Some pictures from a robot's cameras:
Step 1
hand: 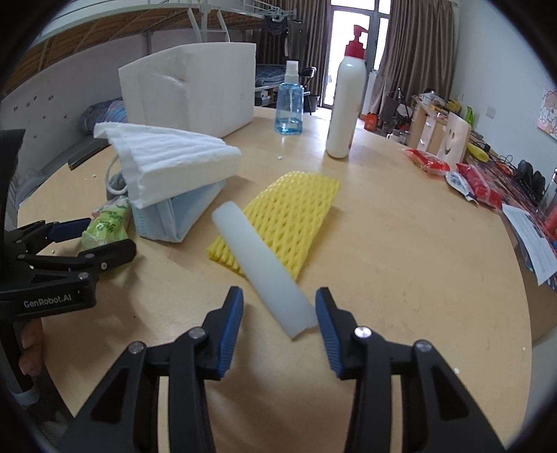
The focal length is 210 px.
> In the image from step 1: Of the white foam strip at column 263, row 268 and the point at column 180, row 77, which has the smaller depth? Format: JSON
{"value": "white foam strip at column 263, row 268"}
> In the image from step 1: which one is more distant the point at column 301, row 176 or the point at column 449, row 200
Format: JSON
{"value": "point at column 449, row 200"}
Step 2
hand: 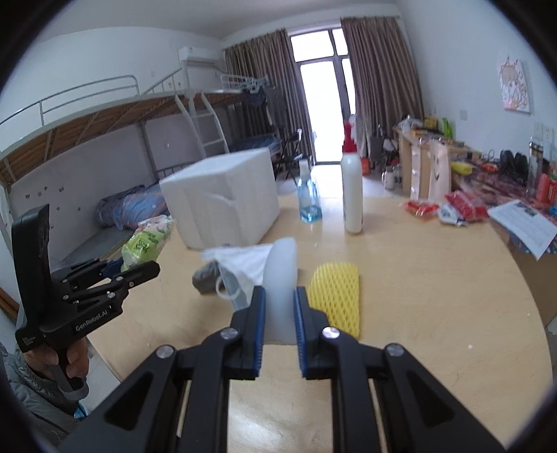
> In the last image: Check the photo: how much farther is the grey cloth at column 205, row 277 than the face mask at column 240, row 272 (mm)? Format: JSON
{"value_mm": 86}
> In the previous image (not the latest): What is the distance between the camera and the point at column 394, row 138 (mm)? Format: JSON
{"value_mm": 2005}
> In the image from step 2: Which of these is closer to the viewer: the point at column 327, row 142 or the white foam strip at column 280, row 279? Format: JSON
{"value": "white foam strip at column 280, row 279"}
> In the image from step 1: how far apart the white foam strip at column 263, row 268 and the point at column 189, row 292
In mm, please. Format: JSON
{"value_mm": 56}
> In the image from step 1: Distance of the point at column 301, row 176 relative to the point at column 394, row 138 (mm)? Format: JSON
{"value_mm": 2491}
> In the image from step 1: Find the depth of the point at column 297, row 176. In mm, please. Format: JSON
{"value_mm": 182}
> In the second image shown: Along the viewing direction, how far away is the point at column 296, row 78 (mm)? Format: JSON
{"value_mm": 2883}
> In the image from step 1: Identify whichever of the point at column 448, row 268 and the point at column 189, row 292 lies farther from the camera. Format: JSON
{"value": "point at column 448, row 268"}
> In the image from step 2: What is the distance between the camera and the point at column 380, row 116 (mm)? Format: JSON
{"value_mm": 2663}
